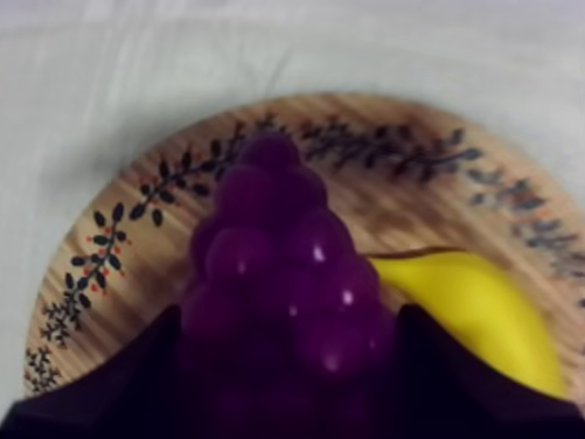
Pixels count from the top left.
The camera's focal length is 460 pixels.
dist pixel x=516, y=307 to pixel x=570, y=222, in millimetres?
It comes to 53 mm.
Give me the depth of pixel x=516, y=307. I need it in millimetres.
157 mm or so.
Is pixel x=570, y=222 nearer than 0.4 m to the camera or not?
yes
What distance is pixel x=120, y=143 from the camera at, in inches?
Around 7.8 in.
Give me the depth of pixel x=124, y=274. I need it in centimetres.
Close to 18.9 cm.
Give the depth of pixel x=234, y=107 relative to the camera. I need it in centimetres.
Depth: 19.6 cm.
